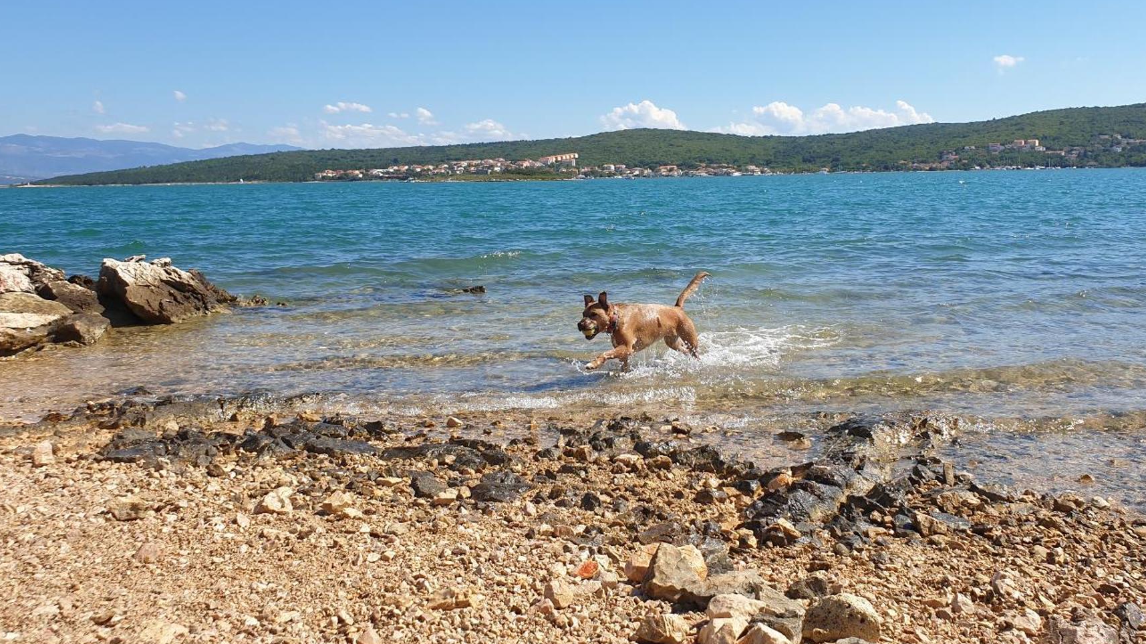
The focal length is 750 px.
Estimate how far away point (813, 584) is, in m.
5.008
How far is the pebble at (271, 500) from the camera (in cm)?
621.5
